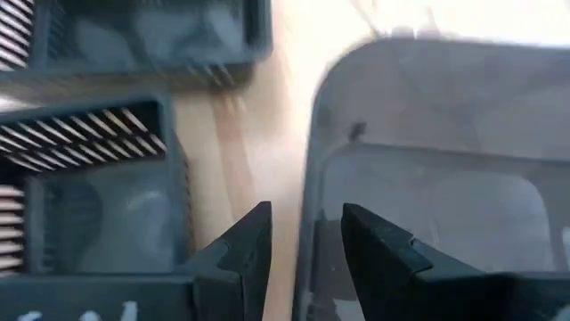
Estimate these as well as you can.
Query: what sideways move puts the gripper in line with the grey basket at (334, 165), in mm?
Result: Measured sideways from the fingers, the position of the grey basket at (334, 165) is 17 millimeters right.
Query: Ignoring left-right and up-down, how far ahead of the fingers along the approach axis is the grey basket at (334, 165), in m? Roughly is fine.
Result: Counting only the direction the gripper points, the grey basket at (334, 165) is ahead of the jaw tips by 0.05 meters.
